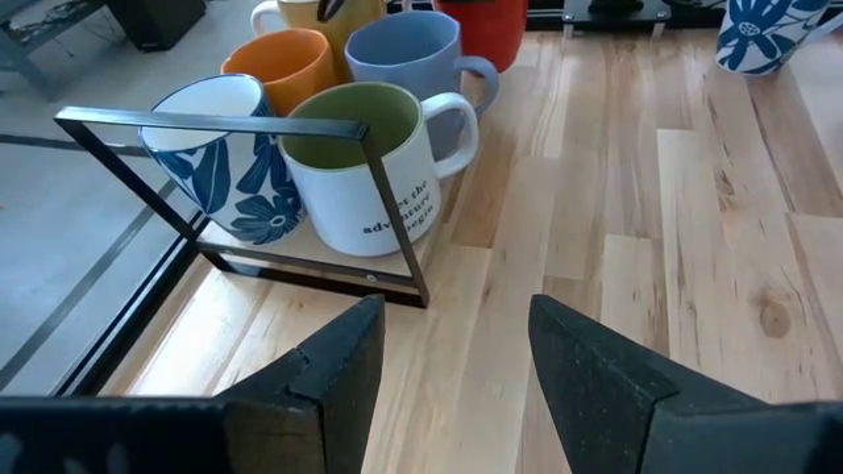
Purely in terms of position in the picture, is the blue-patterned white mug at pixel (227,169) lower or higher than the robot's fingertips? higher
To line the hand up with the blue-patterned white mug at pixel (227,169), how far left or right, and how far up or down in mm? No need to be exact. left: 136 millimeters / up: 6 millimeters
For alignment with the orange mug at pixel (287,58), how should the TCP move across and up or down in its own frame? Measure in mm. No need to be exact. left: 128 millimeters / up: 78 millimeters
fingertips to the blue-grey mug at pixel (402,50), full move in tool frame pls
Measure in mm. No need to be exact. left: 30 millimeters / up: 84 millimeters / forward: 291 millimeters
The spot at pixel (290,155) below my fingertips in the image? no
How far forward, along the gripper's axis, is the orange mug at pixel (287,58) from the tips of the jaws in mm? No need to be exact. roughly 296 millimeters
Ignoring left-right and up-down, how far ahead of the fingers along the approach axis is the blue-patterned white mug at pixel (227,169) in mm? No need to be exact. roughly 172 millimeters
